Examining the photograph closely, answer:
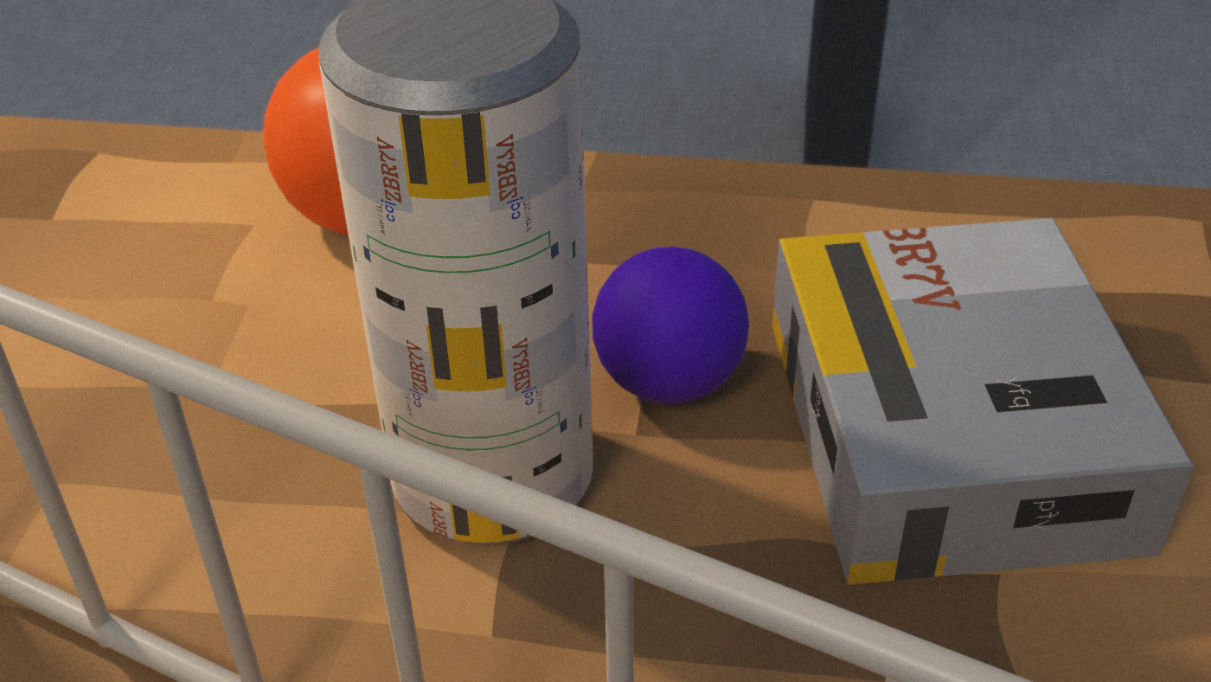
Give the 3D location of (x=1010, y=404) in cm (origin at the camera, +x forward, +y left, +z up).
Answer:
(34.4, -9.8, -1.5)

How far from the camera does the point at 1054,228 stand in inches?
15.59

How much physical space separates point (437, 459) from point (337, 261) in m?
0.229

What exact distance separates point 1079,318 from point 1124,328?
0.056 meters

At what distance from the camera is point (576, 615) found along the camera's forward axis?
0.340 metres

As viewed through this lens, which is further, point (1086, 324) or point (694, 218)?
point (694, 218)

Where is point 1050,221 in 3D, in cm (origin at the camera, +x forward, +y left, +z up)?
(39.8, -12.5, 3.4)

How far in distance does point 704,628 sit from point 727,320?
0.267ft

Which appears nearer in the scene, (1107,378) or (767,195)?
(1107,378)

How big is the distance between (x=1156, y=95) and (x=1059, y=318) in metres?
1.836

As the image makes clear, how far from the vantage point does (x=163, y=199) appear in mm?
471

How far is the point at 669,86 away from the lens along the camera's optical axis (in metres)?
2.079

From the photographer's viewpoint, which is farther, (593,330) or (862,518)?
(593,330)

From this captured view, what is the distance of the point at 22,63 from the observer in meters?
2.156

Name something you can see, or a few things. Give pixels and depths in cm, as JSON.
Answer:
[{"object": "ball", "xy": [670, 324], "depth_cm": 36.5}, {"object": "can", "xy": [469, 236], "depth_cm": 28.8}]

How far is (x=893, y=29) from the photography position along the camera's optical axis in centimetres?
219.1

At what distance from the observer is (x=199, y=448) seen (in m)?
0.384

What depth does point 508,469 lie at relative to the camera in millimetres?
335
